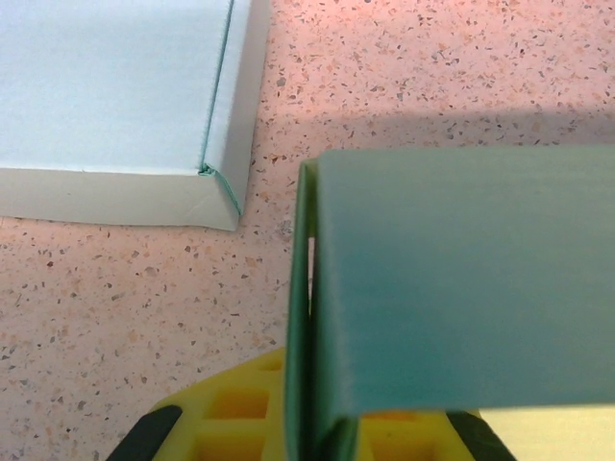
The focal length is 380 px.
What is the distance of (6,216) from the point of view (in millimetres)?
158

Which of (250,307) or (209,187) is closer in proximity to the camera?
(209,187)

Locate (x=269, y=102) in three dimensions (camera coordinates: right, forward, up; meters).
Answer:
(-0.017, 0.170, 0.058)

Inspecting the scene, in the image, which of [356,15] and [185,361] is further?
[356,15]

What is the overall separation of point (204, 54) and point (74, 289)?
105mm

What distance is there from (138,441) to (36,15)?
0.507 feet

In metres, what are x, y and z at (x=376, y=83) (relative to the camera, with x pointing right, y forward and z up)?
(0.031, 0.170, 0.067)

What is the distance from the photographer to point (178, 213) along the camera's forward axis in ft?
0.459

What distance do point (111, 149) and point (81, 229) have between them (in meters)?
0.056

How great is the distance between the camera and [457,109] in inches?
6.50

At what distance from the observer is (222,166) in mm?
116

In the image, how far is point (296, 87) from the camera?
6.74 inches

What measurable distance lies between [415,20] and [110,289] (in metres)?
0.184

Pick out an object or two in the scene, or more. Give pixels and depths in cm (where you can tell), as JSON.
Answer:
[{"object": "light blue closed box", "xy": [106, 87], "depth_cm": 12.5}, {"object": "green panel", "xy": [461, 279]}]

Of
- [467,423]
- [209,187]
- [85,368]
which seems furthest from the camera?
[85,368]

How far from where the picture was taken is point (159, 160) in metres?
0.116

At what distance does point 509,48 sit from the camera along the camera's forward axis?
0.567ft

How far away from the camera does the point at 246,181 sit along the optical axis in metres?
0.154
